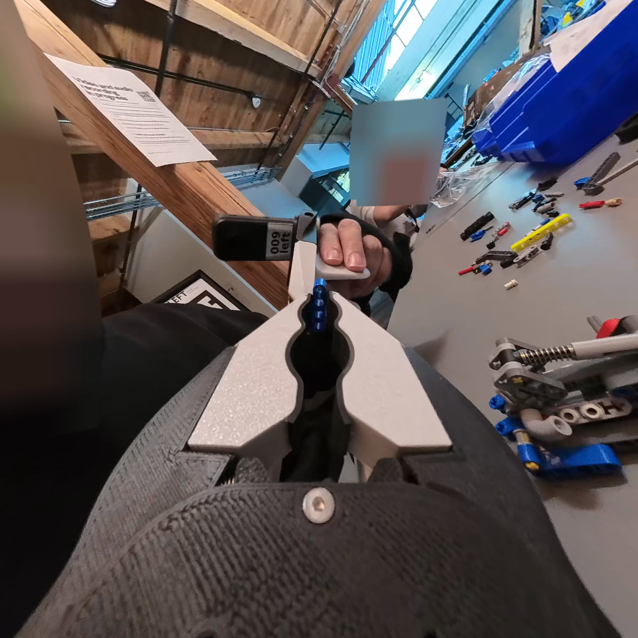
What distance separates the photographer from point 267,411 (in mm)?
71

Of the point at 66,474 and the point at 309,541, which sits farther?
the point at 66,474

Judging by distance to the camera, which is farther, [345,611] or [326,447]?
[326,447]

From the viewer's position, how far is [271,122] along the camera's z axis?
4.698 meters

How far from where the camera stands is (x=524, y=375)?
0.112 meters

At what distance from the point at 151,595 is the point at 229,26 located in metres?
3.914

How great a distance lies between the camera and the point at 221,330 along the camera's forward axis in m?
0.414

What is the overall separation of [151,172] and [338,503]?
116.6 centimetres

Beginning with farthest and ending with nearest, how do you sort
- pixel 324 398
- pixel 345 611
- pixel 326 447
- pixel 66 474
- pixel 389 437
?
pixel 324 398 → pixel 326 447 → pixel 66 474 → pixel 389 437 → pixel 345 611

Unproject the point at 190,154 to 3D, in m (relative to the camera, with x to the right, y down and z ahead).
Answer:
(-0.453, -0.582, 0.945)

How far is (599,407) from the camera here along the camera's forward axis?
0.365ft

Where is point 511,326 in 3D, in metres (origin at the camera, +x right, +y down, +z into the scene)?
(0.160, 0.006, 0.222)

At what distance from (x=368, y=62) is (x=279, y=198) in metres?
2.965

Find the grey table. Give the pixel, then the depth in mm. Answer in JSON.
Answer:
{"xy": [517, 303], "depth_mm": 238}

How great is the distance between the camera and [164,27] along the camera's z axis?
2422 millimetres

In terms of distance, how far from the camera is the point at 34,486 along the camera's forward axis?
0.208m

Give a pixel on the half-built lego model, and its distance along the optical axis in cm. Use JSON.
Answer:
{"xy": [566, 390], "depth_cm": 11.2}

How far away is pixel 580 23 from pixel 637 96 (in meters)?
0.247

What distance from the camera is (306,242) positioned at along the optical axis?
19.6 centimetres

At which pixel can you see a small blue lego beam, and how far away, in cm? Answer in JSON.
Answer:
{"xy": [318, 305], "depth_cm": 13.7}
